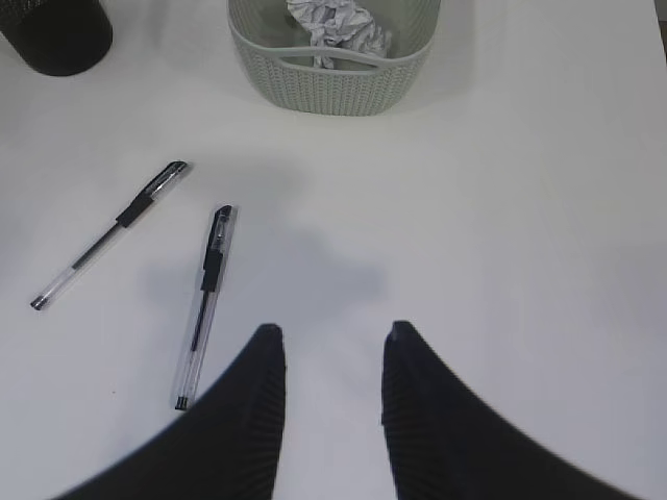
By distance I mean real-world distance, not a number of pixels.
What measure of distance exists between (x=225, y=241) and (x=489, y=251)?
20.3 centimetres

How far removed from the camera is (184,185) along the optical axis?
1.337 feet

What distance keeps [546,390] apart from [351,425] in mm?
139

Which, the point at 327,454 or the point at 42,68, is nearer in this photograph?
the point at 327,454

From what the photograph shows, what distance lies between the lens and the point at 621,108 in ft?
1.452

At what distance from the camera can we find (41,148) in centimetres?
41.5

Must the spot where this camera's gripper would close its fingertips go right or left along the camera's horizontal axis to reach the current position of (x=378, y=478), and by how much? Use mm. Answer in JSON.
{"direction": "right", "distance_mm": 30}

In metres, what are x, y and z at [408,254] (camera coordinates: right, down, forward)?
(0.056, 0.018, 0.393)

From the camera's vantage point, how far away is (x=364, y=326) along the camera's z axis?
373 mm

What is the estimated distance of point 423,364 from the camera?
0.096 m

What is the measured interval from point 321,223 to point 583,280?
203 millimetres

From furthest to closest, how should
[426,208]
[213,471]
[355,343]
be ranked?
[426,208] → [355,343] → [213,471]

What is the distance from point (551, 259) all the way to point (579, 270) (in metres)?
0.022

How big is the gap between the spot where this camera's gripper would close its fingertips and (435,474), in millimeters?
51

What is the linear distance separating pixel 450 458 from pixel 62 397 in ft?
1.174

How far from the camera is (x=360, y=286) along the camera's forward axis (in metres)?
0.383

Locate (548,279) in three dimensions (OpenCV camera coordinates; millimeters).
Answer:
(161, 37, 389)

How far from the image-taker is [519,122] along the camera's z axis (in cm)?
43.6

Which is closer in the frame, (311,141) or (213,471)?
(213,471)

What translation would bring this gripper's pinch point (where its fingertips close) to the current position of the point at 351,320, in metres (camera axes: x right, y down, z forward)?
(0.013, 0.040, 0.254)

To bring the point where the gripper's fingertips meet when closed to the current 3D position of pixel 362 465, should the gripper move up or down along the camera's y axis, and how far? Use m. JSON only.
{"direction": "down", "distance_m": 0.131}

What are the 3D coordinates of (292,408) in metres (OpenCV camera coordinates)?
(-0.030, 0.123, 0.353)

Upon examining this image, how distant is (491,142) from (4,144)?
0.396 meters

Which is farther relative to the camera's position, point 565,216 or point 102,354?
point 565,216

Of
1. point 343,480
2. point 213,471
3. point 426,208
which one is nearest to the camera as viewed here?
point 213,471

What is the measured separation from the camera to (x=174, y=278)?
382mm

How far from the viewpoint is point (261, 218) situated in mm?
400
